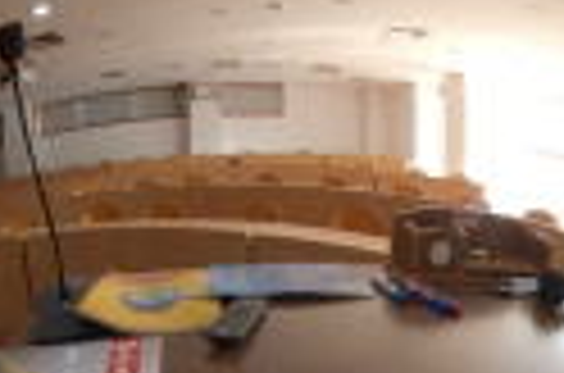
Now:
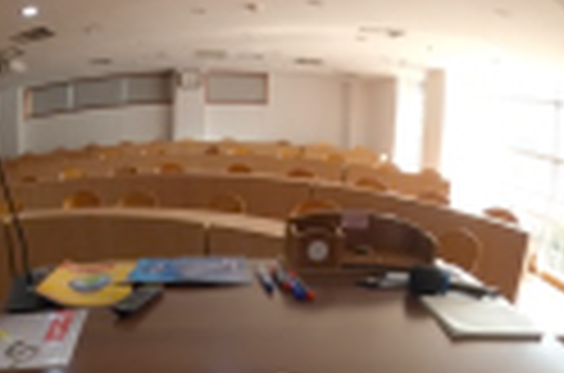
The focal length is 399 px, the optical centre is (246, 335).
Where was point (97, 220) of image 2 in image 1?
[124, 233]
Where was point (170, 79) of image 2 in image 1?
[183, 92]
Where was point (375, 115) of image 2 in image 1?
[394, 122]
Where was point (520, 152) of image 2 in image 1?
[545, 152]
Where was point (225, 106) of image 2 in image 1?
[242, 118]
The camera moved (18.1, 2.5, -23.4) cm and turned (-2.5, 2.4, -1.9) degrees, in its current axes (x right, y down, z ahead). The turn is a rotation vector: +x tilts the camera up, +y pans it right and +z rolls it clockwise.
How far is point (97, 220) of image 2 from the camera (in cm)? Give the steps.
Match in image 1: (124, 233)
Lens distortion: too large to triangulate
Estimated depth ≈ 243.6 cm
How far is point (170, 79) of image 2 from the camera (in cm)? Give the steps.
Match in image 1: (183, 92)
Lens distortion: too large to triangulate
Estimated depth ≈ 603.3 cm
